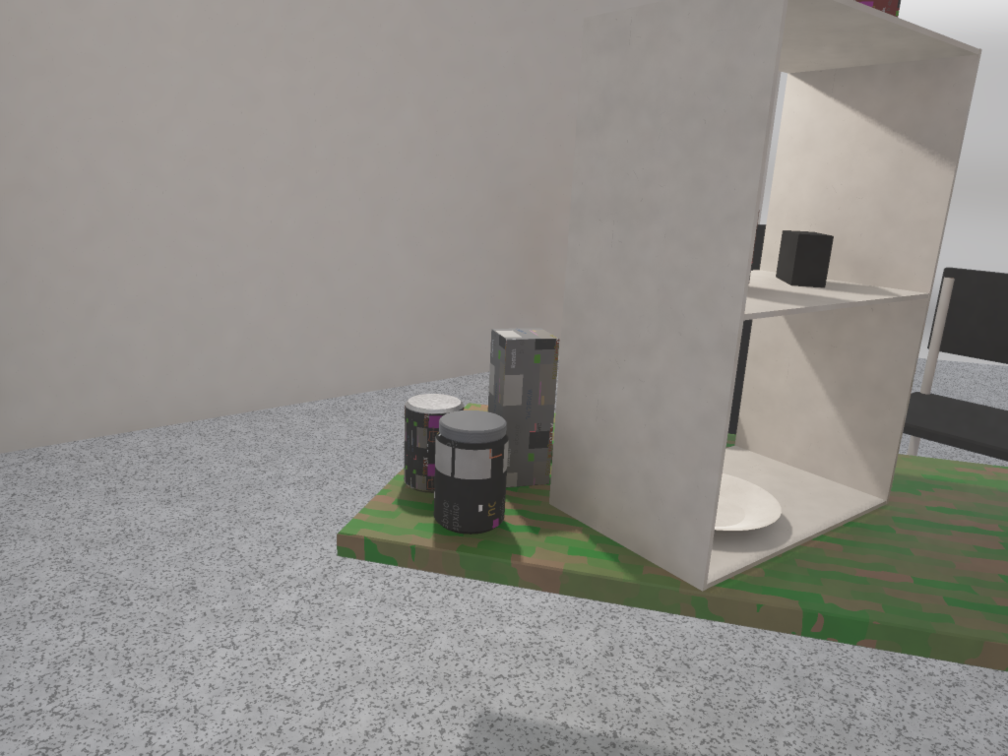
(1) What's the depth to the box seen at (x=525, y=399)? Use a full sentence.
Solution: The camera sees the box seen at (x=525, y=399) at a depth of 891 millimeters.
(2) What's the distance from my viewpoint to point (x=894, y=226)? Use a full sentence.
Solution: Seen from the camera, point (x=894, y=226) lies at a depth of 875 millimeters.
(3) So which is further, the jar seen at (x=471, y=472) or point (x=301, y=98)? Use a full sentence.
Solution: In terms of distance to the camera, between the jar seen at (x=471, y=472) and point (x=301, y=98) the larger belongs to point (x=301, y=98).
(4) How far off is point (x=623, y=446) from whoever took this picture? Use a full sentence.
Solution: The camera sees point (x=623, y=446) at a depth of 763 millimeters.
(5) Looking at this photo, what's the depth of point (x=484, y=522)? Use a full sentence.
Solution: The depth of point (x=484, y=522) is 785 millimeters.
